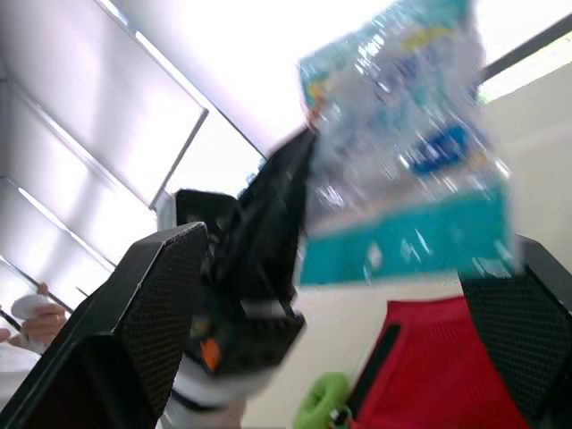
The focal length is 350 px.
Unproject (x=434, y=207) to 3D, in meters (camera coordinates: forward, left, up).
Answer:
(0.089, -0.038, 0.002)

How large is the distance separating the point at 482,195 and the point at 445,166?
14 mm

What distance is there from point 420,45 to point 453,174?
0.053 metres

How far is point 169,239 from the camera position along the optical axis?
7.8 centimetres

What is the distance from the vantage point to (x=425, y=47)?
0.113 meters

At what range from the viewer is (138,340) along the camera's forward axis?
0.062 metres

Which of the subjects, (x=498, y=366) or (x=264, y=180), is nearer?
(x=498, y=366)

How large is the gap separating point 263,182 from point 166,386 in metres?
0.083

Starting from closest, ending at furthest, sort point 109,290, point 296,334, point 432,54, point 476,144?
point 109,290, point 476,144, point 432,54, point 296,334

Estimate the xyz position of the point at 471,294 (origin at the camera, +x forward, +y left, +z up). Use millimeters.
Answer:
(87, -46, -20)

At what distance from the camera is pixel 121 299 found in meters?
0.061

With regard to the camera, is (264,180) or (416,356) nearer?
(264,180)

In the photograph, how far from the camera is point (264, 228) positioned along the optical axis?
13.3 centimetres

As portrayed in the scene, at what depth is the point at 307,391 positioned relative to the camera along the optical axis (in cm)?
39.9

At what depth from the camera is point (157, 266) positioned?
0.069 metres

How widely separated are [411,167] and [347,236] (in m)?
0.028

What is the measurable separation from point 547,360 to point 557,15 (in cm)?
80.8

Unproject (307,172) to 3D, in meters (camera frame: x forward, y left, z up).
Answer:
(0.132, -0.007, 0.016)

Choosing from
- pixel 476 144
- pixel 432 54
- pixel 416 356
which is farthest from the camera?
pixel 416 356

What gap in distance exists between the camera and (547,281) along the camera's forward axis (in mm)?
65

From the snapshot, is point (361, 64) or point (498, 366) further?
point (361, 64)

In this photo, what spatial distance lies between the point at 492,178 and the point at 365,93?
0.202 feet

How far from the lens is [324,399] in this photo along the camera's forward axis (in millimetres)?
356
